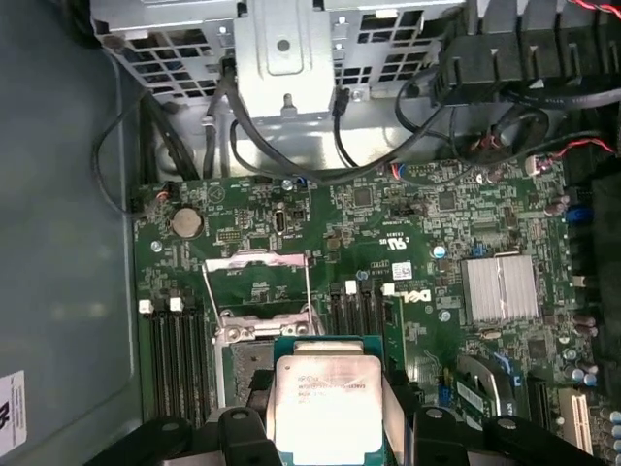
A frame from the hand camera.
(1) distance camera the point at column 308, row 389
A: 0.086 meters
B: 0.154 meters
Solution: B
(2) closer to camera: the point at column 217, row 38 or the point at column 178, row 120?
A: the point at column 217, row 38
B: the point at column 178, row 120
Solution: A
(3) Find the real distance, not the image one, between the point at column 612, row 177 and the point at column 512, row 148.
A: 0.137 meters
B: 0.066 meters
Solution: B
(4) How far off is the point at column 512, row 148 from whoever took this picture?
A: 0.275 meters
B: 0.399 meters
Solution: A
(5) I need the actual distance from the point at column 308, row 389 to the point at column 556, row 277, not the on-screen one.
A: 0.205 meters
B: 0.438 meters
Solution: A
